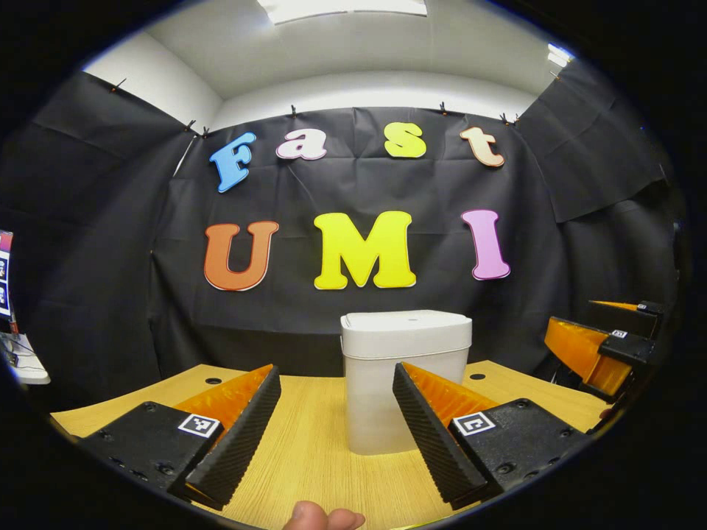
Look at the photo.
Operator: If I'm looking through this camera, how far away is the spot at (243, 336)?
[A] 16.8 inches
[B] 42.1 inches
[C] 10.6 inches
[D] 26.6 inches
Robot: D
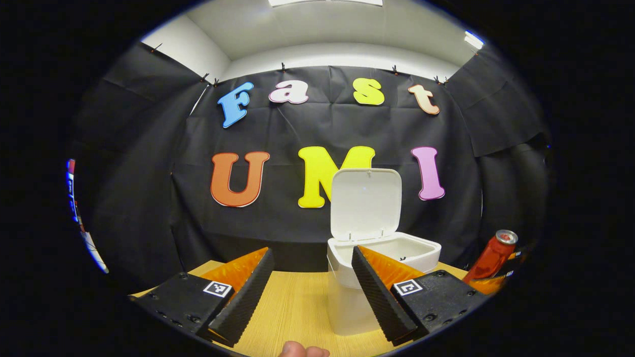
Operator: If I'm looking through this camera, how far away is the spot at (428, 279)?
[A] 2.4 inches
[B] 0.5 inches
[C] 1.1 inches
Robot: A
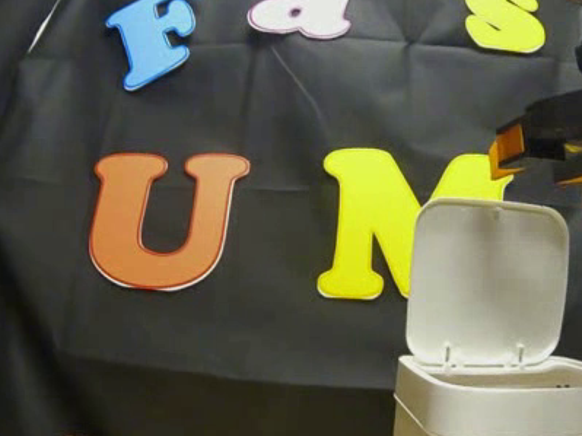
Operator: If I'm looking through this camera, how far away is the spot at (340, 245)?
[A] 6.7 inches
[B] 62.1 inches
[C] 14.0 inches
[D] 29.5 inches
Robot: D
